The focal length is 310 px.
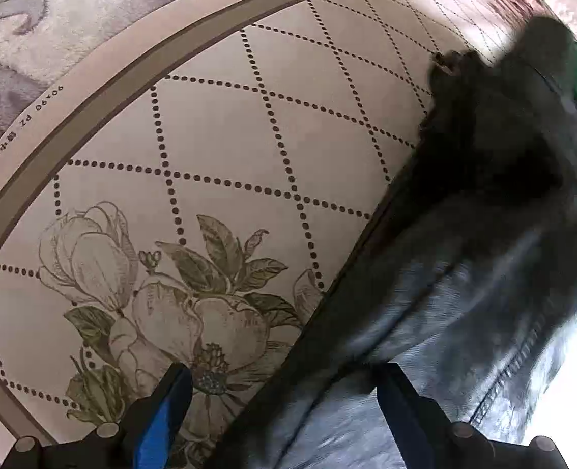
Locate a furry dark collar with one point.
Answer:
(499, 140)

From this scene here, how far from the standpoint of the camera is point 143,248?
154mm

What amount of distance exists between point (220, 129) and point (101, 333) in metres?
0.14

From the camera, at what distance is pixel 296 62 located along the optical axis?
216 millimetres

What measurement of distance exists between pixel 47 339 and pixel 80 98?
149mm

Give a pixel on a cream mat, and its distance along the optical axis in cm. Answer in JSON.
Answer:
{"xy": [229, 140], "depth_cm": 18.5}

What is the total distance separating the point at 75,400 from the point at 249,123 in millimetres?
193

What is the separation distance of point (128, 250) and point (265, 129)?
0.365 ft

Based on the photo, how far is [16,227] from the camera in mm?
130

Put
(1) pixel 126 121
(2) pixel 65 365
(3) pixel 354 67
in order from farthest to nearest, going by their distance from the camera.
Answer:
(3) pixel 354 67
(1) pixel 126 121
(2) pixel 65 365

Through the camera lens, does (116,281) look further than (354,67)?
No

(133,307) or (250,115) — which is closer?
(133,307)

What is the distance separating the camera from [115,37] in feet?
0.55

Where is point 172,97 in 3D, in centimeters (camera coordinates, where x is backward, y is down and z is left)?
(-17.9, -9.1, 7.3)

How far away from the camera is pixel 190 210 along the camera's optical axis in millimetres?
168

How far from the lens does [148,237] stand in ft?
0.52

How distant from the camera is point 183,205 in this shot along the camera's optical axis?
16.8 cm

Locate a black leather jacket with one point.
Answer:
[449,304]

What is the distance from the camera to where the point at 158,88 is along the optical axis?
0.18 metres

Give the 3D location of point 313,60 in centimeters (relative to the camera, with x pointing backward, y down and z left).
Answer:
(-22.1, -13.9, -2.0)
